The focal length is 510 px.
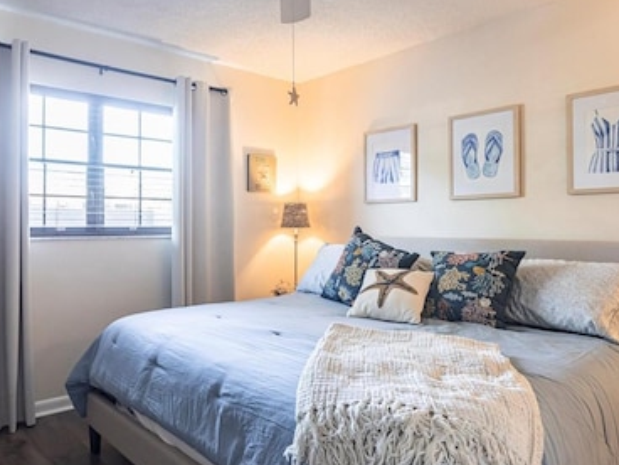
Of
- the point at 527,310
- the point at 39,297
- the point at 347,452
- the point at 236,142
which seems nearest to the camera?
the point at 347,452

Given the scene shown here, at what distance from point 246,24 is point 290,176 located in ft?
5.10

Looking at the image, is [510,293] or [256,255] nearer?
[510,293]

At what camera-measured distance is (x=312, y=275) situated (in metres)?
3.47

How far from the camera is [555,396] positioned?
1609 mm

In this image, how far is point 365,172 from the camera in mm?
3947

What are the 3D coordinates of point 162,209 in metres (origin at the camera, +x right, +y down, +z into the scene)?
(-1.09, -0.17, 3.63)

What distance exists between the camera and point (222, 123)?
3799 mm

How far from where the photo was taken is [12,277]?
9.09ft

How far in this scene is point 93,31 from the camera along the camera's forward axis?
317 cm

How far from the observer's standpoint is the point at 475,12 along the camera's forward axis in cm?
305

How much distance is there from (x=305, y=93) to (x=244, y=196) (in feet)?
3.60

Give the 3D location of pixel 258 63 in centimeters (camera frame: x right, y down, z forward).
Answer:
(-41, -133, 390)

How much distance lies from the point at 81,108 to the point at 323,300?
201 cm

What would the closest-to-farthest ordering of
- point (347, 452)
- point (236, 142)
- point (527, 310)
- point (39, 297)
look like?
point (347, 452) → point (527, 310) → point (39, 297) → point (236, 142)

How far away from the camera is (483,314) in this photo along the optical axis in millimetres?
2483

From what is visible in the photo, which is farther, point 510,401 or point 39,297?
point 39,297

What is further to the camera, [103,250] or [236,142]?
[236,142]

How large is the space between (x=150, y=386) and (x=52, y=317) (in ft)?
4.71

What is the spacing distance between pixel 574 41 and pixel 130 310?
10.4 ft

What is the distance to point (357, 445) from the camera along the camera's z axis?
125cm

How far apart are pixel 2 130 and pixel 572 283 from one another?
3.09 metres

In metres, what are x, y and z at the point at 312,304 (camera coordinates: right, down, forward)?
(0.00, 0.42, 3.02)
